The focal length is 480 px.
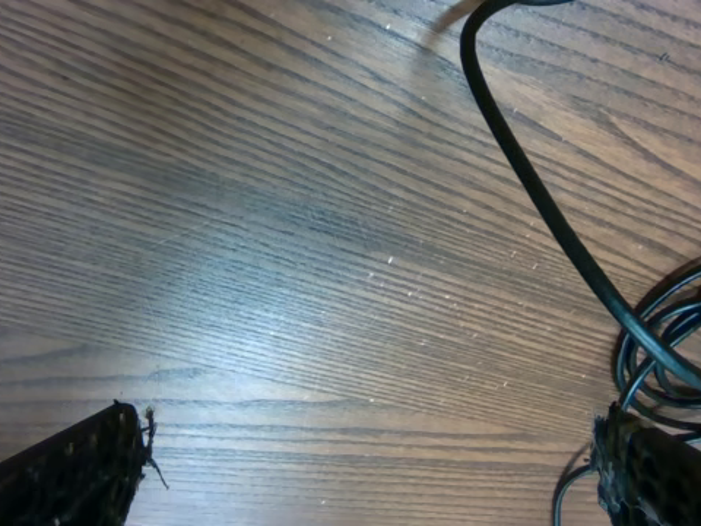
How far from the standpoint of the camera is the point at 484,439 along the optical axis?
25.9 centimetres

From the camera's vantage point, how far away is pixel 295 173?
0.579 feet

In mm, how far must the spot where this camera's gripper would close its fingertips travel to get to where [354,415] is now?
153

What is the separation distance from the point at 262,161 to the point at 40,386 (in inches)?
5.75

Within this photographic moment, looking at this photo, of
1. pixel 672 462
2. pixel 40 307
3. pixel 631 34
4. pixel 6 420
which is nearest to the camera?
pixel 672 462

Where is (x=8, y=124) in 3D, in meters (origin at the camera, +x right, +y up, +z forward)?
(-0.113, 0.045, 0.161)

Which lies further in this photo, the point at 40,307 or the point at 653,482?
the point at 40,307

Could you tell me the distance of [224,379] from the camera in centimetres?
22.2

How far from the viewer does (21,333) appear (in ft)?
0.663

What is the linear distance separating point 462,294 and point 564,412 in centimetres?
10.7

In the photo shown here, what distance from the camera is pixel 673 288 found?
0.213 m

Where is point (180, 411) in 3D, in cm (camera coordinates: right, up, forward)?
(-8.1, -7.1, 23.1)

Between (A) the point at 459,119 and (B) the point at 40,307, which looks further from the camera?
(B) the point at 40,307

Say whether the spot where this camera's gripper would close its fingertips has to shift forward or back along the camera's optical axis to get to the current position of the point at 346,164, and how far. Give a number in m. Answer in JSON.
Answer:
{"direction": "forward", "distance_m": 0.081}

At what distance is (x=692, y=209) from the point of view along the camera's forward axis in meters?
0.196

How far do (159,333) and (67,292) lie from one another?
3.8cm

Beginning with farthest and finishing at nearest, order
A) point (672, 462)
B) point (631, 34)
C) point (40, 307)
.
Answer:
point (40, 307), point (631, 34), point (672, 462)

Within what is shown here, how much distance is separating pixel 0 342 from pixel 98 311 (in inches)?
1.73

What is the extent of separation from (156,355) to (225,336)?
3.2 cm

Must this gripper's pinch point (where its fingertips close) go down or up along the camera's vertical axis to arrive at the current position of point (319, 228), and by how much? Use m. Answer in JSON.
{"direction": "up", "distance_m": 0.047}

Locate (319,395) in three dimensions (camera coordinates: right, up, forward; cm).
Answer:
(-1.5, -6.4, 23.3)

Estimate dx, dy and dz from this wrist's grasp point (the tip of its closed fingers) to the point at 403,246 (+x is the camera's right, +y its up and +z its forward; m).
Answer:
(0.018, 0.041, 0.100)

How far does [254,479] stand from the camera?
25.9 cm

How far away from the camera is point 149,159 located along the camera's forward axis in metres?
0.170

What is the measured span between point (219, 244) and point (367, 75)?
8.5 cm

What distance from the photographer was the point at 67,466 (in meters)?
0.076

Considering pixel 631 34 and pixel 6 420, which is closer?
pixel 631 34
